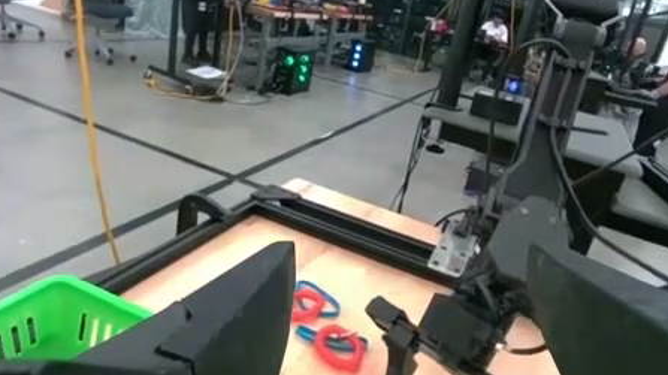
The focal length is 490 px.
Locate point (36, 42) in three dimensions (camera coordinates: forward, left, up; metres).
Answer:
(5.029, 2.996, 1.470)

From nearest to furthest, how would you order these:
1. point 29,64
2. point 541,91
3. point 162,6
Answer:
point 541,91
point 29,64
point 162,6

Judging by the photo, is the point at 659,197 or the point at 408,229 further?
the point at 659,197

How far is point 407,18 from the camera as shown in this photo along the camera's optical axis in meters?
5.471

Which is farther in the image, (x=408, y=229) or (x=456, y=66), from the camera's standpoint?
(x=456, y=66)

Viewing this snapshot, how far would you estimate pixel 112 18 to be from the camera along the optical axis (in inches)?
203.63

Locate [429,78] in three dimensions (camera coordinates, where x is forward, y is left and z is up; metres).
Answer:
(6.248, -1.261, 1.436)

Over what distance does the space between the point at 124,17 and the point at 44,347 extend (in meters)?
5.780

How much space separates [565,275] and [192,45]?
4976 mm

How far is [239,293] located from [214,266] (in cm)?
55.8

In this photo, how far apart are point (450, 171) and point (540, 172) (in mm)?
3295

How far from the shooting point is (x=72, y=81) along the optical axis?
13.383 feet

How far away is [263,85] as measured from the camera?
4826 mm

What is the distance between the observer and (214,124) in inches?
147.09

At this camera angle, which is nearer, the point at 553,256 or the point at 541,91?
the point at 553,256

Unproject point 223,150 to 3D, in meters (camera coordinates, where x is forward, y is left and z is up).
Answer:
(3.293, 0.733, 0.253)

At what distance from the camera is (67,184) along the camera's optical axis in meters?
2.526

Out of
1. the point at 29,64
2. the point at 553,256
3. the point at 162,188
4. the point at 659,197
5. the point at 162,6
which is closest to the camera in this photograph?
the point at 553,256

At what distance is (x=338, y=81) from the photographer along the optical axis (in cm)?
567.7

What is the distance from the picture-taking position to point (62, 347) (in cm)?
23.6

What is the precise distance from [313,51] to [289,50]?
14.76 inches

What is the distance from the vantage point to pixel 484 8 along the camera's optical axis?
1.037m

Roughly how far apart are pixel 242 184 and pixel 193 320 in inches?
111.72
